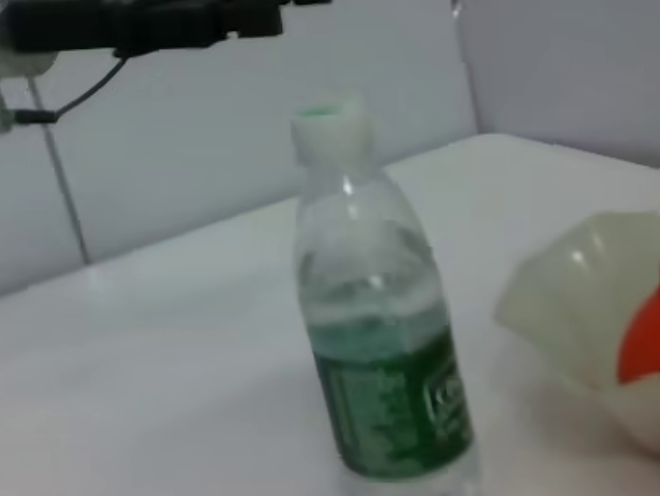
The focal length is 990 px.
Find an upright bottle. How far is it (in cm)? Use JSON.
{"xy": [381, 360], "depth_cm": 39.4}
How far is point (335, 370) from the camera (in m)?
0.404
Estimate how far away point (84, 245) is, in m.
0.876
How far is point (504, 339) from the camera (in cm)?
56.1
